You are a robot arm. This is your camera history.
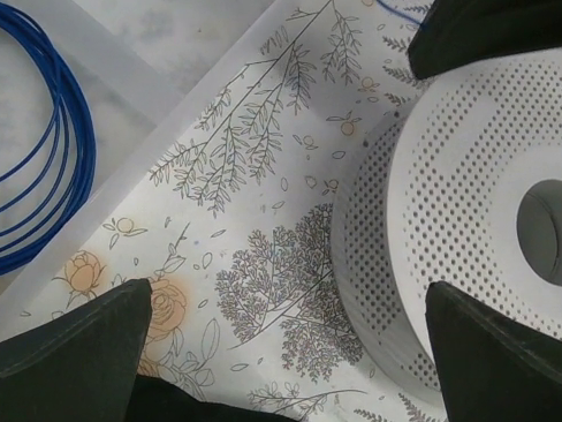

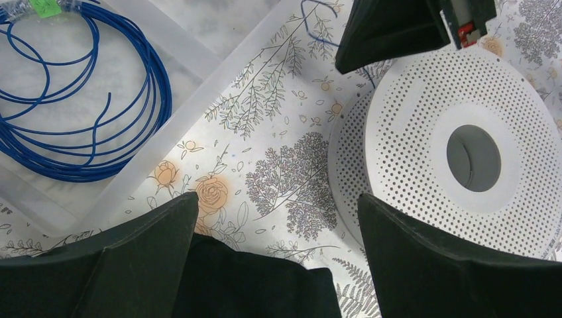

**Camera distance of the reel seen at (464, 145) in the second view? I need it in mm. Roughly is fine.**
Approximately 250 mm.

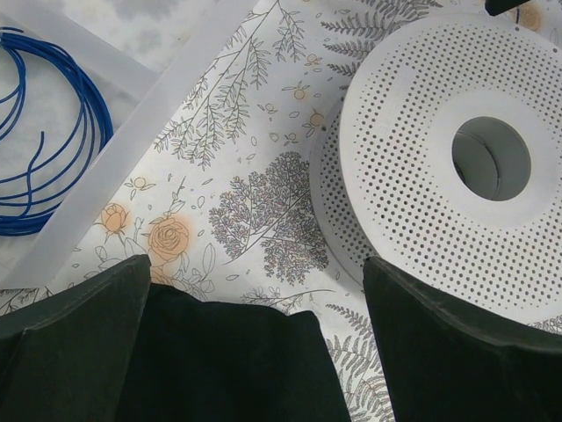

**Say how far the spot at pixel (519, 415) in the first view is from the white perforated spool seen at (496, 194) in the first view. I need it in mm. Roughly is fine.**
Approximately 168 mm.

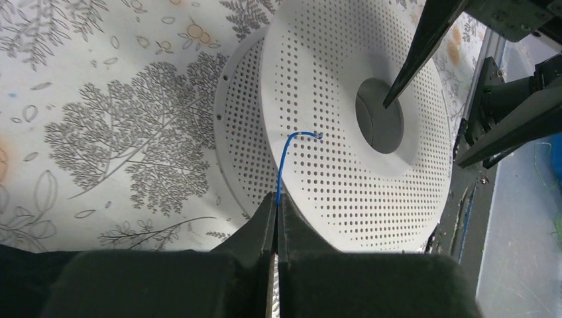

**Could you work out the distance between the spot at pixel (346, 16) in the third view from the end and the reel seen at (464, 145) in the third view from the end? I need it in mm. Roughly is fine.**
Approximately 174 mm.

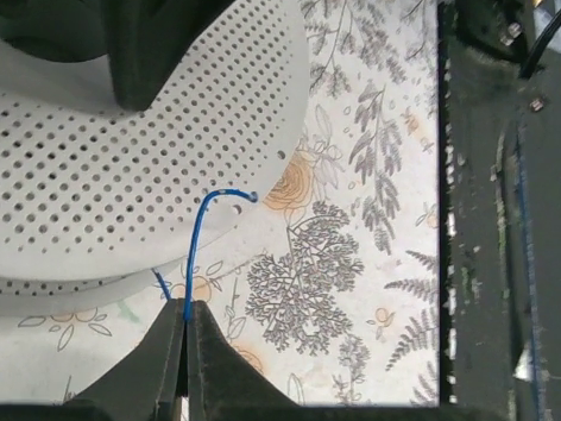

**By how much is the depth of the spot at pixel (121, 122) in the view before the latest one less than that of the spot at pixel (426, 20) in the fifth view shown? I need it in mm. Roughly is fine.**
218 mm.

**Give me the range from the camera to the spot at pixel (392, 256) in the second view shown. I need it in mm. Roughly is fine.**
Approximately 105 mm.

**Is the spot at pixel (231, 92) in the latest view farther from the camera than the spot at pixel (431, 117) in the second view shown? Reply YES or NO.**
NO.

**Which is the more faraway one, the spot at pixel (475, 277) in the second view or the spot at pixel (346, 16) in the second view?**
The spot at pixel (346, 16) in the second view.

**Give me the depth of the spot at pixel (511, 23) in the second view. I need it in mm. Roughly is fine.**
Approximately 359 mm.

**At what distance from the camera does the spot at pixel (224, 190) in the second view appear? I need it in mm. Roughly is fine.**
Approximately 236 mm.

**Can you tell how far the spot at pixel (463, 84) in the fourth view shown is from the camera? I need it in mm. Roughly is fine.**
Approximately 442 mm.

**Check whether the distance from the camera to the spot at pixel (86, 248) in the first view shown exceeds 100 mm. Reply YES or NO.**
YES.

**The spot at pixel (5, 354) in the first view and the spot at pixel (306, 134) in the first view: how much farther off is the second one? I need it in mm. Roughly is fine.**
Approximately 196 mm.

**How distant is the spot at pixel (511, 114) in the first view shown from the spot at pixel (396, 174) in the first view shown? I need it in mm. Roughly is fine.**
Approximately 76 mm.

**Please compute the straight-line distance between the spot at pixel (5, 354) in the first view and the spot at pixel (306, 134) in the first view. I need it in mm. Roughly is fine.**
Approximately 218 mm.

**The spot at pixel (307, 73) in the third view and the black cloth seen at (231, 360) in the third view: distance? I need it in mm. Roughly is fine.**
Approximately 218 mm.

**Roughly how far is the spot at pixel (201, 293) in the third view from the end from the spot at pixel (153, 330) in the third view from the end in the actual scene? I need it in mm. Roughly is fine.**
Approximately 41 mm.

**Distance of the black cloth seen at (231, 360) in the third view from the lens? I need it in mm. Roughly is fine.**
Approximately 212 mm.

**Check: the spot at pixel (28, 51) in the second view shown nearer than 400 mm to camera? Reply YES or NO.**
YES.

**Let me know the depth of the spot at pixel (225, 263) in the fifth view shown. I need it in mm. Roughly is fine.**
Approximately 238 mm.

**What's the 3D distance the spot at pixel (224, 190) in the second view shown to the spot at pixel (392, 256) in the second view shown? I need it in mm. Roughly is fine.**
Approximately 159 mm.

